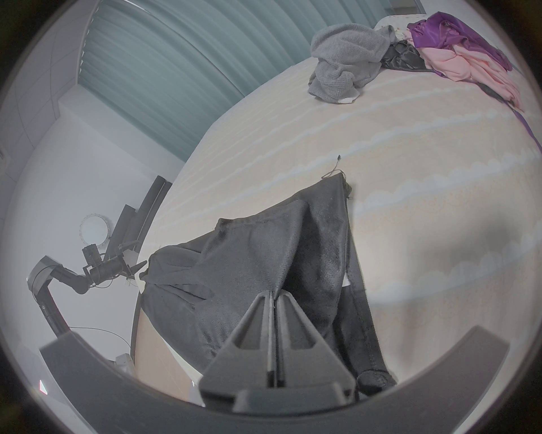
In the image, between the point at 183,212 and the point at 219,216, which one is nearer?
the point at 219,216

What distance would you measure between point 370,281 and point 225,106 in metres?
1.84

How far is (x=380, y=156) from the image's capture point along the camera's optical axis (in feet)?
0.41

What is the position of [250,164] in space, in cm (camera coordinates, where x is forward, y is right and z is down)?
(27.9, -4.0, -10.6)

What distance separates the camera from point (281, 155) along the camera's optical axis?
0.23 meters

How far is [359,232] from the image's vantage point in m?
0.11

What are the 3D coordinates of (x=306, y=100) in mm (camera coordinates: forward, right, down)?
(280, 82, -272)

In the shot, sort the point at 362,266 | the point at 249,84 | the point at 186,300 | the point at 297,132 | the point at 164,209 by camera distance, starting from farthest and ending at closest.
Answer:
1. the point at 249,84
2. the point at 164,209
3. the point at 297,132
4. the point at 186,300
5. the point at 362,266

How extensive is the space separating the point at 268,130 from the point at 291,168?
18.0 cm

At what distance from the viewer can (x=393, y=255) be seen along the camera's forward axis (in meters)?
0.09

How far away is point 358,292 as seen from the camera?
90 millimetres

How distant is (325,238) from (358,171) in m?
0.08

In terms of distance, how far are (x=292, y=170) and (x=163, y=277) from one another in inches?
13.24

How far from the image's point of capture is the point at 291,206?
13.5cm

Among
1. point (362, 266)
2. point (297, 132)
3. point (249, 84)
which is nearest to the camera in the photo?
point (362, 266)

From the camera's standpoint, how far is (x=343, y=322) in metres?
0.08

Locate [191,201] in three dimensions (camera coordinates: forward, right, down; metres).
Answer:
(0.415, -0.244, -0.050)

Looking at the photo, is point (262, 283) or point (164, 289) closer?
point (262, 283)

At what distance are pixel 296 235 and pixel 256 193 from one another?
0.406 feet

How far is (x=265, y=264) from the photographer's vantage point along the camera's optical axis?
0.398 feet

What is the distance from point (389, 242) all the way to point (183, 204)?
545 mm

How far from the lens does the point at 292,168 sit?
0.20 metres
